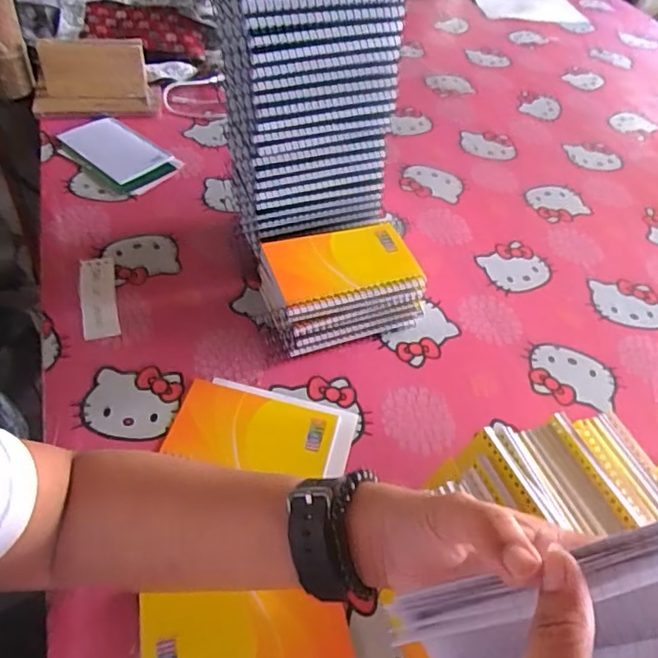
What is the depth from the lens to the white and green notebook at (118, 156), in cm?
71.2
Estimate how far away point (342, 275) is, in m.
0.517
